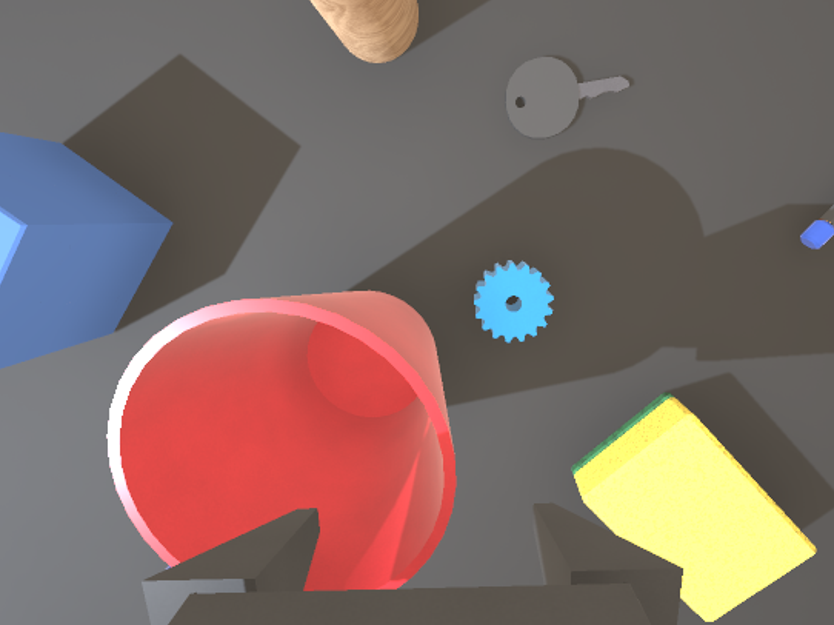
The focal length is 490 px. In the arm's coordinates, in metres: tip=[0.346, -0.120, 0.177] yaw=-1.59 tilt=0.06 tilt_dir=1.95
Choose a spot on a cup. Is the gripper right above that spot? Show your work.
Cup: pixel (290, 433)
Going straight down, the gripper lands at: (444, 410)
Error right in the picture ≈ -0.058 m
Error up in the picture ≈ 0.006 m (as if seen from straight overhead; perspective puts the point's pixel below the landing spot)
Picture right, in the arm's axes = (cos(yaw), sin(yaw)) = (cos(-1.59), sin(-1.59)) = (-0.019, -1.000)
Picture up, in the arm's axes = (-sin(yaw), cos(yaw)) = (1.000, -0.019)
Move = error right × picture right + error up × picture up = -0.058 × (-0.019, -1.000) + 0.006 × (1.000, -0.019) = (0.007, 0.058) m
Target = tip + move = (0.346, -0.120) + (0.007, 0.058) = (0.353, -0.062) m
Distance to move = √(0.007² + 0.058²) = 0.058 m
Lined up (within 0.02 m)? 0.058 ≥ 0.02, so no
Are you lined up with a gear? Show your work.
Gear: pixel (517, 314)
Going straight down, the gripper lands at: (444, 410)
Error right in the picture ≈ 0.032 m
Error up in the picture ≈ 0.049 m
Picture right, in the arm's axes = (cos(yaw), sin(yaw)) = (cos(-1.59), sin(-1.59)) = (-0.019, -1.000)
Picture up, in the arm's axes = (-sin(yaw), cos(yaw)) = (1.000, -0.019)
Move = error right × picture right + error up × picture up = 0.032 × (-0.019, -1.000) + 0.049 × (1.000, -0.019) = (0.048, -0.033) m
Target = tip + move = (0.346, -0.120) + (0.048, -0.033) = (0.394, -0.153) m
Distance to move = √(0.048² + (-0.033)²) = 0.058 m
Lined up (within 0.02 m)? 0.058 ≥ 0.02, so no
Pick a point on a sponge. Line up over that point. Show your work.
Sponge: pixel (690, 507)
Going straight down, the gripper lands at: (444, 410)
Error right in the picture ≈ 0.106 m
Error up in the picture ≈ -0.032 m
Picture right, in the arm's axes = (cos(yaw), sin(yaw)) = (cos(-1.59), sin(-1.59)) = (-0.019, -1.000)
Picture up, in the arm's axes = (-sin(yaw), cos(yaw)) = (1.000, -0.019)
Move = error right × picture right + error up × picture up = 0.106 × (-0.019, -1.000) + (-0.032) × (1.000, -0.019) = (-0.034, -0.105) m
Target = tip + move = (0.346, -0.120) + (-0.034, -0.105) = (0.312, -0.225) m
Distance to move = √((-0.034)² + (-0.105)²) = 0.110 m
Lined up before moving (within 0.02 m)? 0.110 ≥ 0.02, so no
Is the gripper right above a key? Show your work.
Key: pixel (550, 96)
Going straight down, the gripper lands at: (444, 410)
Error right in the picture ≈ 0.044 m
Error up in the picture ≈ 0.131 m
Picture right, in the arm's axes = (cos(yaw), sin(yaw)) = (cos(-1.59), sin(-1.59)) = (-0.019, -1.000)
Picture up, in the arm's axes = (-sin(yaw), cos(yaw)) = (1.000, -0.019)
Move = error right × picture right + error up × picture up = 0.044 × (-0.019, -1.000) + 0.131 × (1.000, -0.019) = (0.130, -0.046) m
Target = tip + move = (0.346, -0.120) + (0.130, -0.046) = (0.476, -0.166) m
Distance to move = √(0.130² + (-0.046)²) = 0.138 m
Lined up (within 0.02 m)? 0.138 ≥ 0.02, so no
